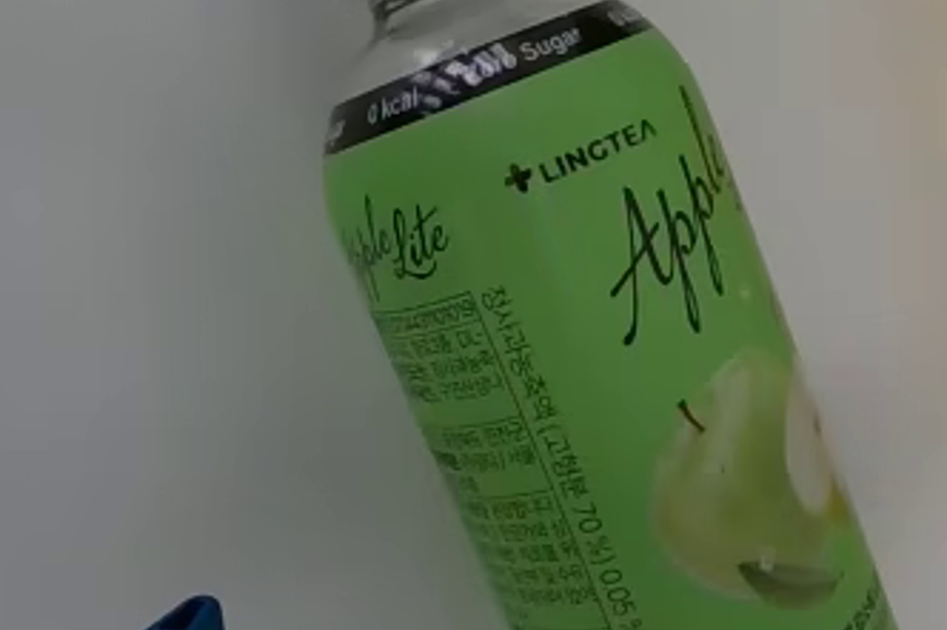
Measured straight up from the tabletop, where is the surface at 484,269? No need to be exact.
2 inches
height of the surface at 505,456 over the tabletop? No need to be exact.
2 inches
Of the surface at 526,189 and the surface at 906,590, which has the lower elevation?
the surface at 906,590
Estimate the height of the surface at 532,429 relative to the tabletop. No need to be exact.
2 inches
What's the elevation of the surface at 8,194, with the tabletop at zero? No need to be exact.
0 inches
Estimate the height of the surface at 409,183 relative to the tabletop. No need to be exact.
2 inches
